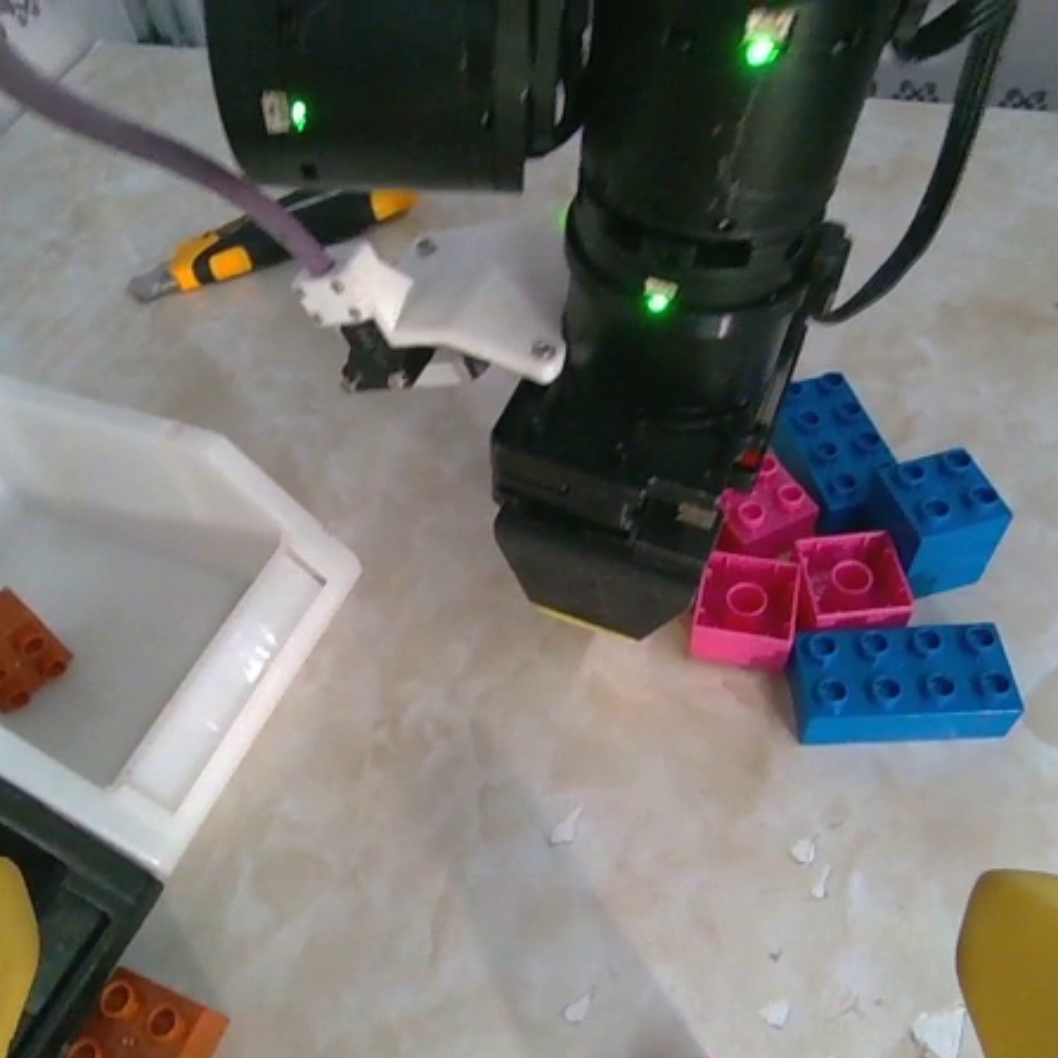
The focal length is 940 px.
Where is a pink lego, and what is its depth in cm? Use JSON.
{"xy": [746, 602], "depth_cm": 31.3}
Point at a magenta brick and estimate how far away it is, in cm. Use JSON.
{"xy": [768, 519], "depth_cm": 32.7}
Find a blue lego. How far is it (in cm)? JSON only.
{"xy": [910, 685], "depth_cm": 28.5}
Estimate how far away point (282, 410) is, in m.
0.418
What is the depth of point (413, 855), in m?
0.295
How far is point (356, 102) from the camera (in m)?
0.171
